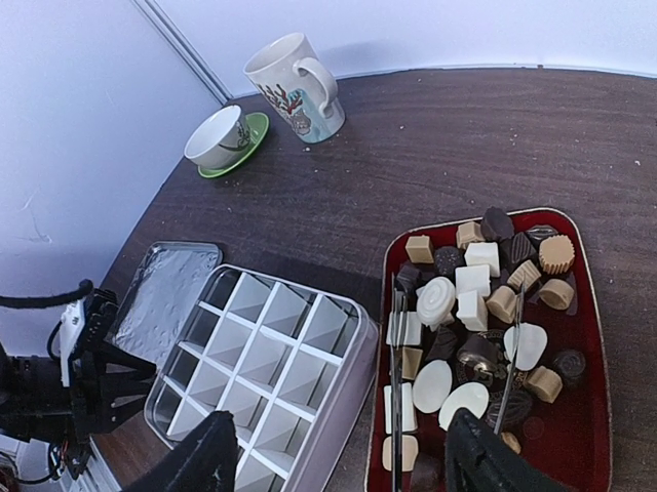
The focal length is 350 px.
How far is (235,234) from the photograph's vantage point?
449mm

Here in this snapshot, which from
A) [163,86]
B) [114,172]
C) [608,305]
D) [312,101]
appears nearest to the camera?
[608,305]

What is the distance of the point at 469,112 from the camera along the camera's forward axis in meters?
0.38

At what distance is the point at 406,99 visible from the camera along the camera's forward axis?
444mm

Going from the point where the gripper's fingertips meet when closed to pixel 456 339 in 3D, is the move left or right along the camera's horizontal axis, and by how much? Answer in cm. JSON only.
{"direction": "right", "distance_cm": 8.7}

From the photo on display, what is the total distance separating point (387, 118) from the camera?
0.44 metres

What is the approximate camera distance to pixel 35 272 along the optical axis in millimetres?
505

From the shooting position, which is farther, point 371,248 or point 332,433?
point 371,248

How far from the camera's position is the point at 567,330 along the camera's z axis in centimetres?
21.4

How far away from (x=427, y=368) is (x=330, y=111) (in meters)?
0.35

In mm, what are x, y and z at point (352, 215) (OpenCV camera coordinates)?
(20, -30, 374)

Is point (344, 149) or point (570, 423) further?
point (344, 149)

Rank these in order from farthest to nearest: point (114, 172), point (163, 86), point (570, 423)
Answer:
point (163, 86)
point (114, 172)
point (570, 423)

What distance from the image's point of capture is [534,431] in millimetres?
188

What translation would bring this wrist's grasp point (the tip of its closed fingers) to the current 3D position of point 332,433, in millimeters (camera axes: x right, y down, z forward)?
(-3, 82, 133)

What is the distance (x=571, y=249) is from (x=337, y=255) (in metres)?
0.22

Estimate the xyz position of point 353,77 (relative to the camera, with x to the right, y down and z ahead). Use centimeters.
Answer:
(3.4, -28.2, 54.4)

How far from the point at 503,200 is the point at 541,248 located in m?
0.08

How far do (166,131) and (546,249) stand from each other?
76.8 centimetres

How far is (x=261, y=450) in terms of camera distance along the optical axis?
22.1cm

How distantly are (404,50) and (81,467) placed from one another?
0.80 metres

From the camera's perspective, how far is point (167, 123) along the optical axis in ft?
2.31

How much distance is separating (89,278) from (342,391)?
0.64 metres

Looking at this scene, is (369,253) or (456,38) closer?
(369,253)

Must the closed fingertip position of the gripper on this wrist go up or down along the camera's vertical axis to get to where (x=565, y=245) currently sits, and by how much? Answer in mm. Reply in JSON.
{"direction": "up", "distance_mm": 53}

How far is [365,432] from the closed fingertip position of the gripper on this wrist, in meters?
0.18

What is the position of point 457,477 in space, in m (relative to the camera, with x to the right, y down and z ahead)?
(0.035, 0.065, 0.078)
